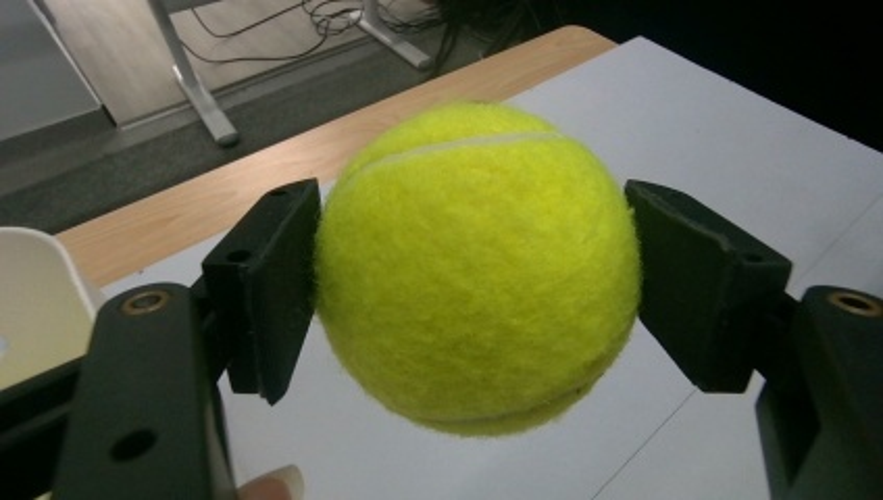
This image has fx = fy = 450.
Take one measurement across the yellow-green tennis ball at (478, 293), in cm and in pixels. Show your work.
Actual size ≈ 5.2 cm
Endpoints: (478, 103), (478, 421)
Size in the image = 421 - 103 = 318 px
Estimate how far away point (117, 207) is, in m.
1.267
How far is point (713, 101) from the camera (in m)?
0.474
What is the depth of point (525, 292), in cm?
6.0
